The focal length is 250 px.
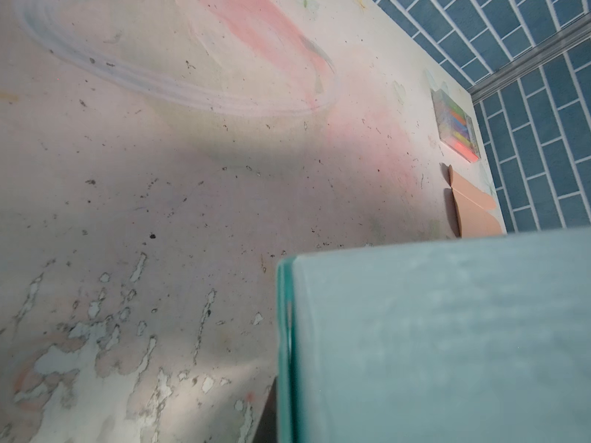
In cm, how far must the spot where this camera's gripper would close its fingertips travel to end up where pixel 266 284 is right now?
10.1

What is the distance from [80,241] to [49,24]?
0.124 m

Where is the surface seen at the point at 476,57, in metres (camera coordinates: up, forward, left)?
(0.375, 0.650, -0.447)

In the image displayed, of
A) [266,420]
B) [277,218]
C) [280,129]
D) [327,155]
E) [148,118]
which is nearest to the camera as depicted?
[266,420]

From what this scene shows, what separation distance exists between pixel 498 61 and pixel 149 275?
89.4cm

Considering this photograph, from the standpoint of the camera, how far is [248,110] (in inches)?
8.85

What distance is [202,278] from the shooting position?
162 mm

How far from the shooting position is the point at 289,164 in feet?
0.776

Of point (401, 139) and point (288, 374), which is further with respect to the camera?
point (401, 139)

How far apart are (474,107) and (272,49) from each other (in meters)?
0.756

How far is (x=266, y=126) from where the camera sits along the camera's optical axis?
233mm

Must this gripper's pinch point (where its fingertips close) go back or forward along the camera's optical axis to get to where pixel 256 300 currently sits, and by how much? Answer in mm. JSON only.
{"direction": "forward", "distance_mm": 90}

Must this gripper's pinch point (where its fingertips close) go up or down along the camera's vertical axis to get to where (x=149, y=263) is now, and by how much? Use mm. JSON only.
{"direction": "up", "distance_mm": 34}

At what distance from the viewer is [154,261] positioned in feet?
0.490

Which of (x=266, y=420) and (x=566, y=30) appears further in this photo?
(x=566, y=30)

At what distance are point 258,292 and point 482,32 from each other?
2.437 feet

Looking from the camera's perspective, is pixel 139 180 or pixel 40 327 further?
pixel 139 180

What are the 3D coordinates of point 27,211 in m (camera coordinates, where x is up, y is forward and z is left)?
(0.005, 0.124, 0.133)

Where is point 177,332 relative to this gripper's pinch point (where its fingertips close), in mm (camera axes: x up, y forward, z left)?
(-4, 55, 69)

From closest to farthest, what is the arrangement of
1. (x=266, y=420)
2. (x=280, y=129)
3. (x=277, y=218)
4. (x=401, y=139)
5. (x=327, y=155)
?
(x=266, y=420) < (x=277, y=218) < (x=280, y=129) < (x=327, y=155) < (x=401, y=139)

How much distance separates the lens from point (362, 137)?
0.325m

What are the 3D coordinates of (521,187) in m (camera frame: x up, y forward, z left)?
(0.080, 0.653, -0.581)

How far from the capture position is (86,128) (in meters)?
0.149

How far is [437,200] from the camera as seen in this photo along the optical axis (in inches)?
16.23

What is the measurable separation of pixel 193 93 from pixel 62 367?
7.11 inches

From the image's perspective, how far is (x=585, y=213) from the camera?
55.7cm

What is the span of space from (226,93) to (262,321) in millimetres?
175
